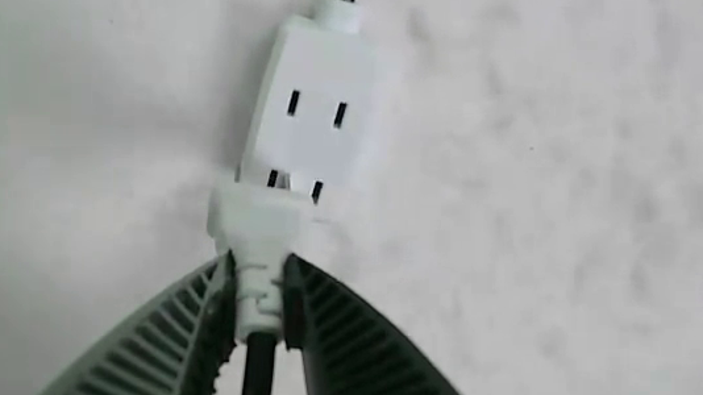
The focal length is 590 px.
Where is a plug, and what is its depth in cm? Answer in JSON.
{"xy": [312, 117], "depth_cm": 16.5}
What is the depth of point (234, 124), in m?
0.167
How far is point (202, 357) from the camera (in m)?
0.098
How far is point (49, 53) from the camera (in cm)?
16.1
